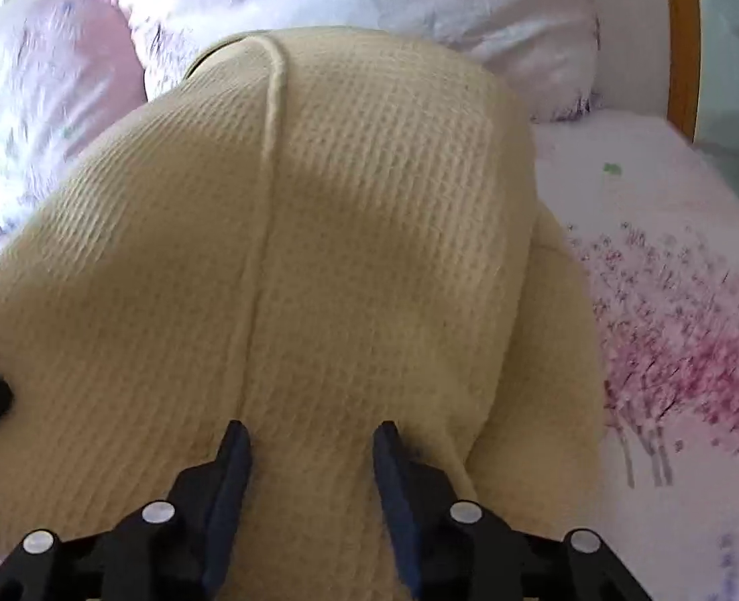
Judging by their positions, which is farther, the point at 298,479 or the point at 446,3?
the point at 446,3

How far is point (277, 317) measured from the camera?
114 millimetres

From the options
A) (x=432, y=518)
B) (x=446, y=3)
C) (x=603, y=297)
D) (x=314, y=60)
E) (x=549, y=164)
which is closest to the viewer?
(x=432, y=518)

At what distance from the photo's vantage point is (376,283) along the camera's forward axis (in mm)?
123

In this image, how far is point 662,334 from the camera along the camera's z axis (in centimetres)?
18.8

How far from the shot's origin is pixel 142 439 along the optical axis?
0.305 ft

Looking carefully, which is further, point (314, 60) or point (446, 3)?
point (446, 3)

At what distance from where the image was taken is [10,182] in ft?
1.463

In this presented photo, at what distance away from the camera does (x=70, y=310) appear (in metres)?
0.100

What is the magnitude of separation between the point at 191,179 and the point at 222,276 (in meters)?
0.038

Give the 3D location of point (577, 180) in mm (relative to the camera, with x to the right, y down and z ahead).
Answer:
(177, -103, 305)

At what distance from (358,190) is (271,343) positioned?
5.7cm

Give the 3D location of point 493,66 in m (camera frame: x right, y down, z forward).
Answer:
(0.120, -0.217, 0.327)

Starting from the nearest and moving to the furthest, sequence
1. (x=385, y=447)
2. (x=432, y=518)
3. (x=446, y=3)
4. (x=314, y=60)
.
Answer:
(x=432, y=518) → (x=385, y=447) → (x=314, y=60) → (x=446, y=3)

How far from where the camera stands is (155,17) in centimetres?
33.3

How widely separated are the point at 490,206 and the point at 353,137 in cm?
5.3

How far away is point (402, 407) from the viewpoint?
0.110m

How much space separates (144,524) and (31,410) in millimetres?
66

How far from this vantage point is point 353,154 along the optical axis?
0.135 meters

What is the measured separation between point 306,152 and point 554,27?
320mm

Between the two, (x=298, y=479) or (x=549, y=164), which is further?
(x=549, y=164)

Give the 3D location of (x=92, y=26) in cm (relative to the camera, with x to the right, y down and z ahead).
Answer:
(-33.6, -37.4, 35.6)
